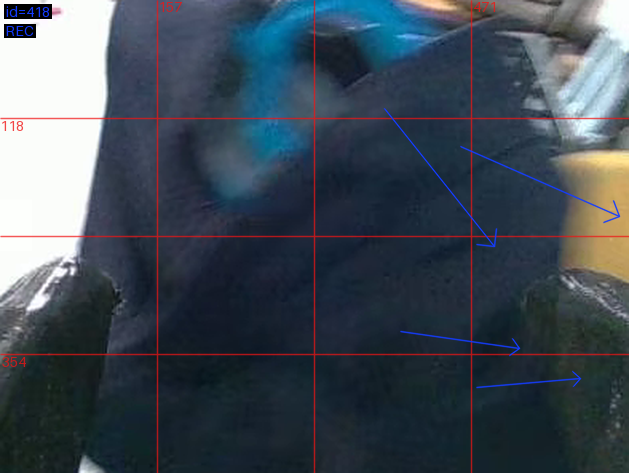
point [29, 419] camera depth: 6.6cm
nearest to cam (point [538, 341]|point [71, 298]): Point [71, 298]
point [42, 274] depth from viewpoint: 8.7cm
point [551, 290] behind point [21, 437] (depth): 3.6cm
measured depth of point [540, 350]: 10.1cm
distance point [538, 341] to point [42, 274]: 7.5cm
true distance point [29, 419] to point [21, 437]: 0.2cm
